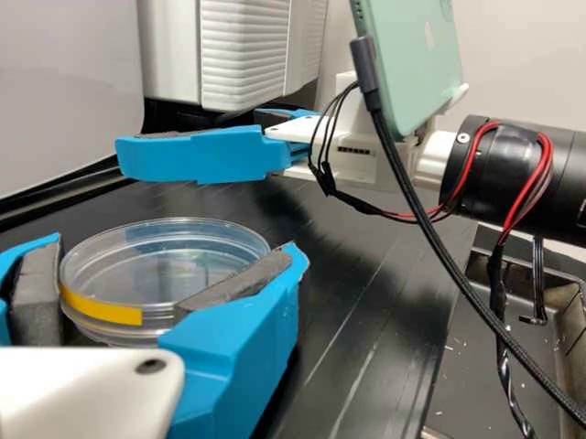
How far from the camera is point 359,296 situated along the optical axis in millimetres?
217

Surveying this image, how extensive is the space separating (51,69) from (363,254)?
0.797 feet

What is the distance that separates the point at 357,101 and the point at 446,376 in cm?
25.3

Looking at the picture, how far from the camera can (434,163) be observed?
22.8cm

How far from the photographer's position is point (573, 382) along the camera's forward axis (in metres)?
0.337

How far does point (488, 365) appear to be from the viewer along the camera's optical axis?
1.209 feet

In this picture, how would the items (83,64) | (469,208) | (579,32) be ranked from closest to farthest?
(469,208)
(83,64)
(579,32)

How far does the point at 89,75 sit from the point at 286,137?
0.169m

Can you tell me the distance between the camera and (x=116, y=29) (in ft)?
1.077

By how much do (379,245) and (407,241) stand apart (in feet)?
0.074

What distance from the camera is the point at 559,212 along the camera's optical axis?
0.188 m

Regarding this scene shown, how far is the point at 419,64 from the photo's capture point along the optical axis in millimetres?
192

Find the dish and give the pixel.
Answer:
(175, 251)

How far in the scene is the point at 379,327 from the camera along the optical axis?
0.197 metres

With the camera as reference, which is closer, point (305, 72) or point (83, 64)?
point (83, 64)

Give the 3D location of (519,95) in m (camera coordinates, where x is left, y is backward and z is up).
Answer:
(-0.296, -0.534, 0.156)

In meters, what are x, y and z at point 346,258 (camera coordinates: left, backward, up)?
(-0.034, -0.249, -0.025)

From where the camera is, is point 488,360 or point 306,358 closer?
point 306,358
